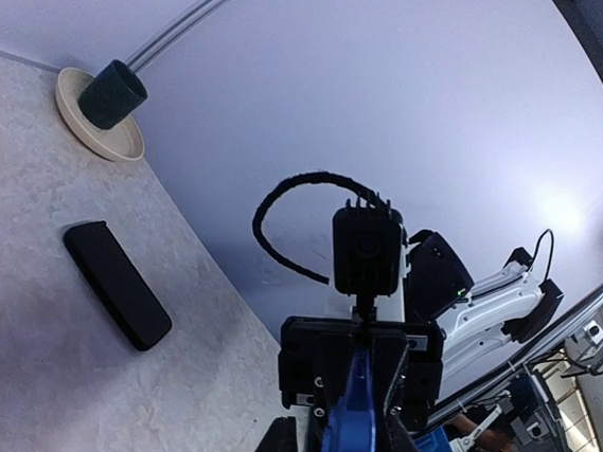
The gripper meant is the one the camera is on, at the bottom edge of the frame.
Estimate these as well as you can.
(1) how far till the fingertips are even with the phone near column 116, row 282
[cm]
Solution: 23.5
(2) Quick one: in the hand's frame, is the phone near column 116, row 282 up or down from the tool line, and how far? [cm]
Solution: down by 10.0
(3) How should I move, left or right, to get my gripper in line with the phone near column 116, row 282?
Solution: left
